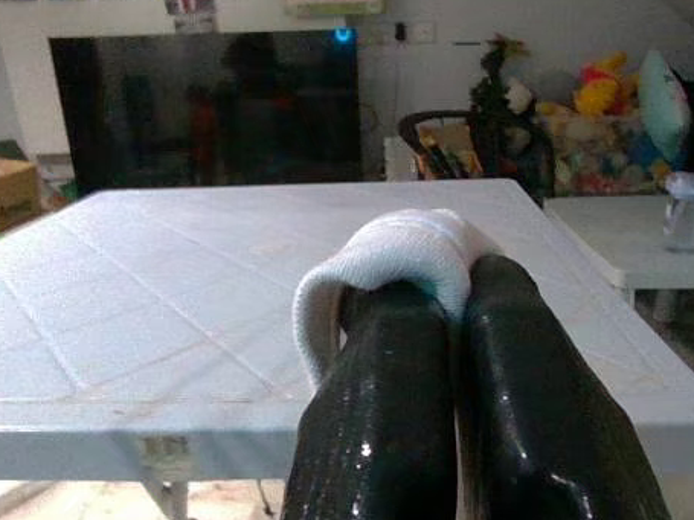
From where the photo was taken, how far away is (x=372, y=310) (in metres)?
0.076

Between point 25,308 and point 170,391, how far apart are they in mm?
241

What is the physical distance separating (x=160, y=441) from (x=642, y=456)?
1.273 ft

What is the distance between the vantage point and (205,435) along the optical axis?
0.405 meters

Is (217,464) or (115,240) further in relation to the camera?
(115,240)

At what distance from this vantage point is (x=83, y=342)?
20.37 inches

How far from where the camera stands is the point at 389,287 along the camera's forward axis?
8.1 cm

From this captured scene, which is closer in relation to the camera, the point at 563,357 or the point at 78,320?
the point at 563,357

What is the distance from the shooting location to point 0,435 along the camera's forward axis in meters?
0.411

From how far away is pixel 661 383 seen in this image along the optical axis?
1.349 ft

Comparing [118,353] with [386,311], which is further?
[118,353]

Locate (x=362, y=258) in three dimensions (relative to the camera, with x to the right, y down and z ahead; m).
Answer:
(0.002, 0.000, 0.083)

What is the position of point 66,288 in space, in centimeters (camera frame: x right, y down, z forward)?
(-27.7, 2.9, 63.9)

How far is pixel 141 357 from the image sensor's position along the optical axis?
485 millimetres

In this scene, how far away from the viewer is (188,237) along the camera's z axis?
0.820m

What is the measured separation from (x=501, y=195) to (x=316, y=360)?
93.2cm

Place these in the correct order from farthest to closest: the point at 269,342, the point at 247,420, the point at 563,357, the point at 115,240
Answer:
the point at 115,240 > the point at 269,342 > the point at 247,420 > the point at 563,357

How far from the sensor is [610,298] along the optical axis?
1.832ft

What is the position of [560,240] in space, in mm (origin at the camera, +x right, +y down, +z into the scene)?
(266, -25, 754)

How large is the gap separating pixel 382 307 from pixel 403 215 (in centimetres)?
1.8

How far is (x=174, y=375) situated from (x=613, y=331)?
34.5cm

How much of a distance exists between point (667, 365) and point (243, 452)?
30.6 centimetres

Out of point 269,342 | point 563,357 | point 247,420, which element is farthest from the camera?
point 269,342
